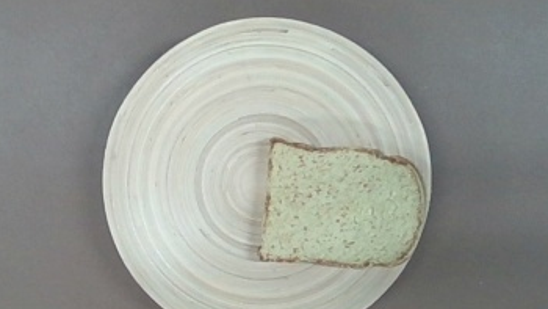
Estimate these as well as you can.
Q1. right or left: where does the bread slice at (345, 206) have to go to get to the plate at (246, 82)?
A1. left

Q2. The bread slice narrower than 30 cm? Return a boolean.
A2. true

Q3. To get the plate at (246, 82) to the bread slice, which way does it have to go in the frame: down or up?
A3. down

